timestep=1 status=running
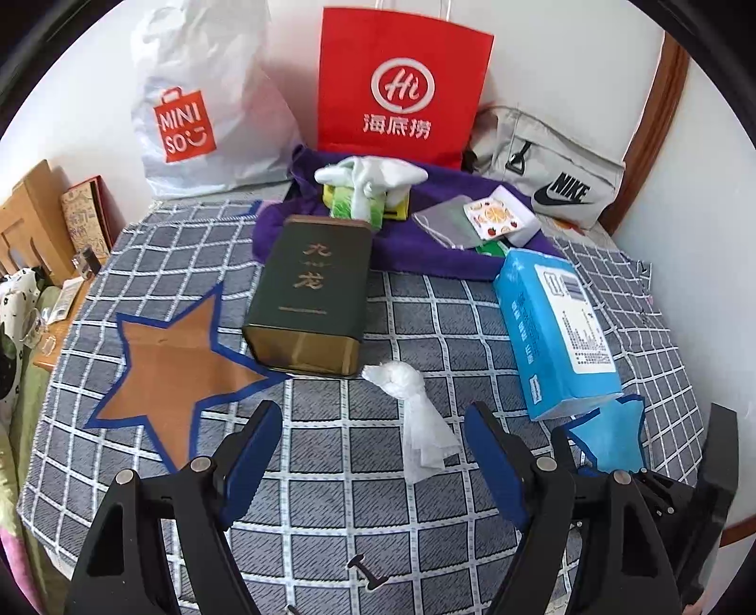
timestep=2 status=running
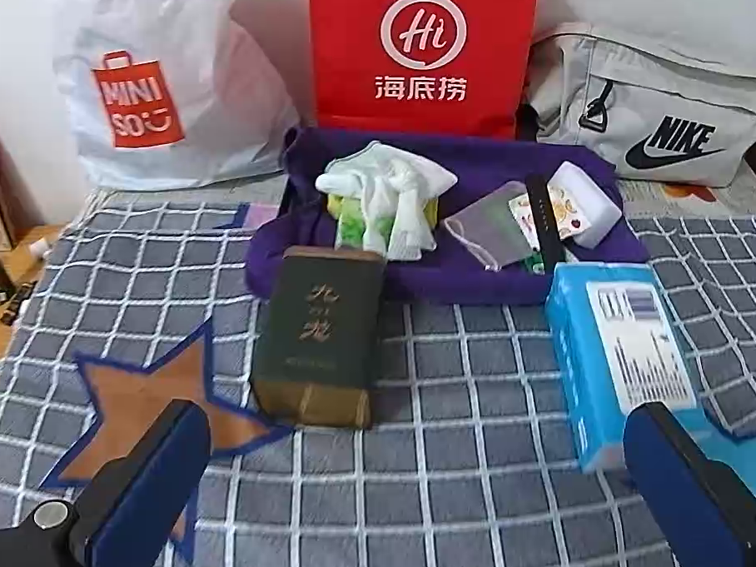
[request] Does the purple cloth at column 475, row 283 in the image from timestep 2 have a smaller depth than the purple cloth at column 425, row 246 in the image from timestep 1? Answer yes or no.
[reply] No.
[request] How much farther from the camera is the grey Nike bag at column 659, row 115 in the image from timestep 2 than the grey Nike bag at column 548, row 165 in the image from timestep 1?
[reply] 17.2 centimetres.
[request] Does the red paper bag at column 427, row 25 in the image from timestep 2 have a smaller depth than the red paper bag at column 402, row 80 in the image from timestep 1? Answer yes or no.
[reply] No.
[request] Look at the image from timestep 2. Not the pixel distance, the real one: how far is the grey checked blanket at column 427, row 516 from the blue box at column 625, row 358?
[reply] Approximately 17.4 centimetres.
